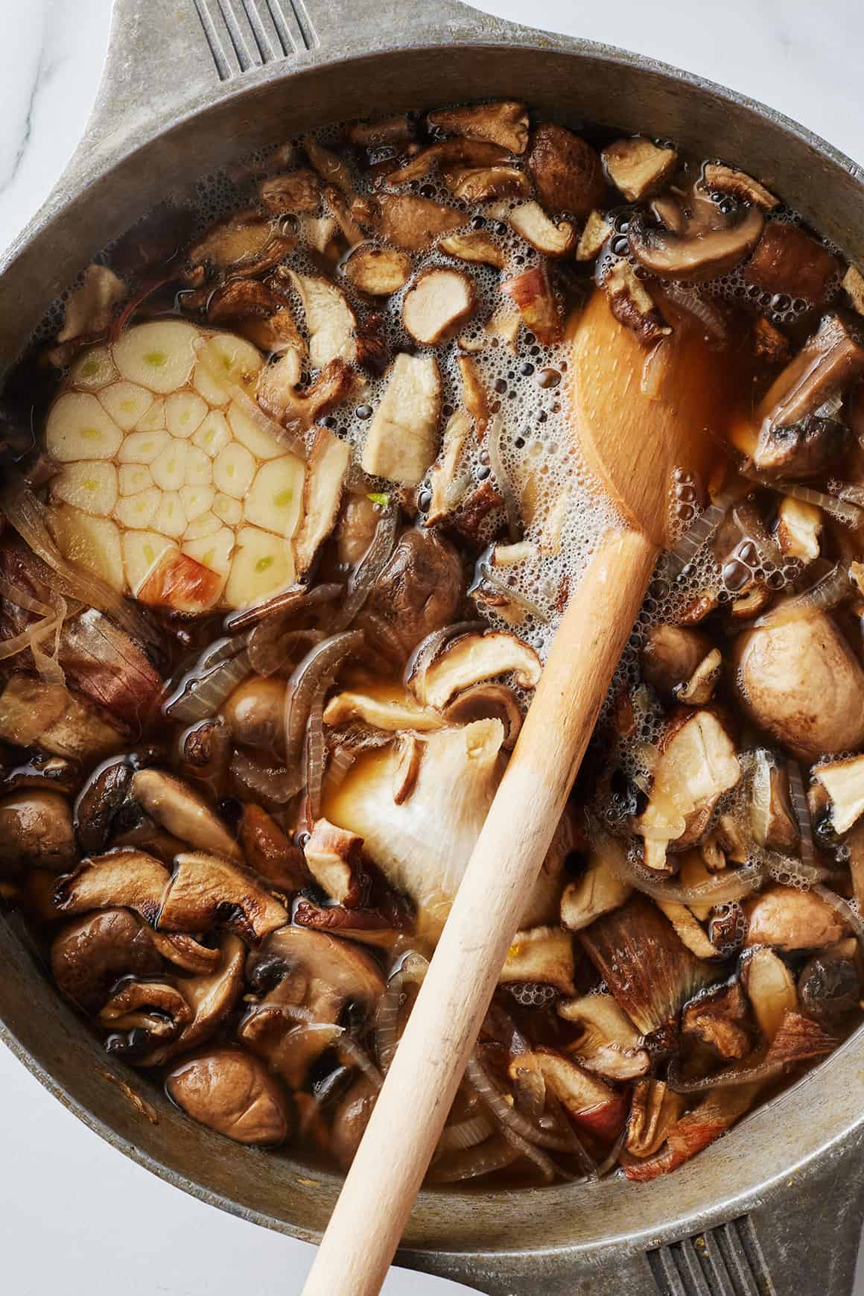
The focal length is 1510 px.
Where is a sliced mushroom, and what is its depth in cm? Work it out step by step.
Location: (687, 784)
Edges: (650, 867), (715, 715)
Apparent span = √((715 − 650)² + (867 − 715)²) = 165 px
Physical span ≈ 3.4 cm
Distance = focal length × physical span / apparent span = 1510 × 3.4 / 165 = 31.1 cm
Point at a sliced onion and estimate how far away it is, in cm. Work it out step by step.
Location: (310, 685)
Edges: (285, 759), (346, 630)
Apparent span = √((346 − 285)² + (759 − 630)²) = 143 px
Physical span ≈ 3.0 cm
Distance = focal length × physical span / apparent span = 1510 × 3.0 / 143 = 31.7 cm
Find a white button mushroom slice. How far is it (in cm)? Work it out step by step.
Location: (320, 494)
Edges: (302, 571), (333, 434)
Apparent span = √((333 − 302)² + (571 − 434)²) = 140 px
Physical span ≈ 3.0 cm
Distance = focal length × physical span / apparent span = 1510 × 3.0 / 140 = 32.4 cm
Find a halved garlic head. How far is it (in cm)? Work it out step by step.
Location: (173, 472)
Edges: (118, 340), (232, 607)
Apparent span = √((232 − 118)² + (607 − 340)²) = 290 px
Physical span ≈ 6.2 cm
Distance = focal length × physical span / apparent span = 1510 × 6.2 / 290 = 32.3 cm
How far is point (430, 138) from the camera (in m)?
0.328
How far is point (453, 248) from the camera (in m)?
0.325
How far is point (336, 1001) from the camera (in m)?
0.314
